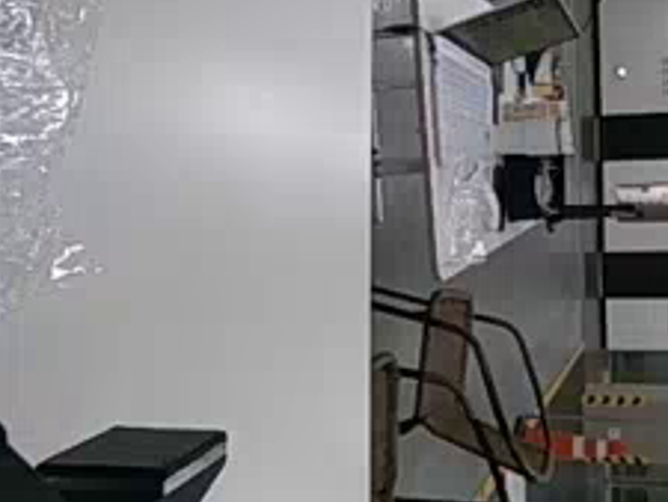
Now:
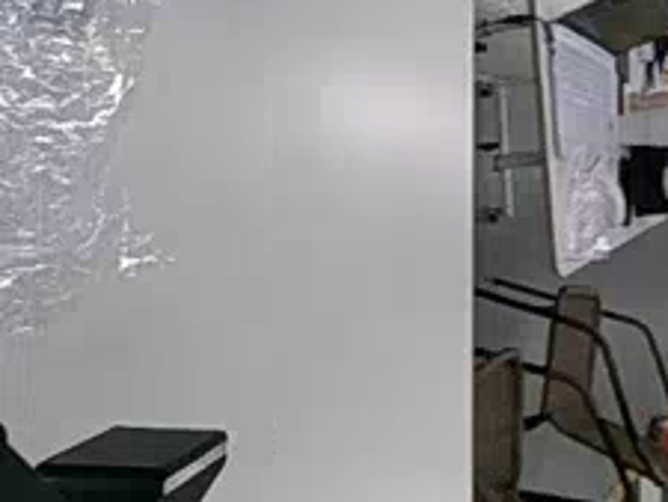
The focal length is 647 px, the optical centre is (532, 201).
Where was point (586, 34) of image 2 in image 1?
[465, 46]
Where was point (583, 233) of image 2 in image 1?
[462, 238]
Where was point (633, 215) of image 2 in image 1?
[507, 220]
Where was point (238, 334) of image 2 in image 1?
[159, 342]
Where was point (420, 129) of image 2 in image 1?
[324, 140]
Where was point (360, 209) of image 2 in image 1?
[271, 218]
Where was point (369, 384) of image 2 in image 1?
[278, 388]
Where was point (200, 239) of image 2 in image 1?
[123, 249]
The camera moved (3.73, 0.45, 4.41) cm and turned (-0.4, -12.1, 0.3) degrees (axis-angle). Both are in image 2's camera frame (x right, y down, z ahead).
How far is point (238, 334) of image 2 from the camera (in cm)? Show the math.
Same point in image 1: (159, 342)
Lens distortion: small
Corrected for the turn = (159, 342) rotated by (0.4, 12.1, -0.3) degrees = (324, 326)
Shift in x = 324 − 238 = 86 px
Pixels from centre = 324 − 532 = -208 px
Depth = (focal length × move right − pixels from centre × move ahead) ÷ shift = (647 × 3.73 − (-208) × 4.41) ÷ 86 = (2413.31 − (-917.28)) ÷ 86 = 3330.59 ÷ 86 = 38.7 cm
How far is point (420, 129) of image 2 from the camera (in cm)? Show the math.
Same point in image 1: (324, 140)
Lens distortion: small
Corrected for the turn = (324, 140) rotated by (0.4, 12.1, -0.3) degrees = (467, 139)
Shift in x = 467 − 420 = 47 px
Pixels from centre = 467 − 532 = -65 px
Depth = (focal length × move right − pixels from centre × move ahead) ÷ shift = (647 × 3.73 − (-65) × 4.41) ÷ 47 = (2413.31 − (-286.65)) ÷ 47 = 2699.96 ÷ 47 = 57.4 cm
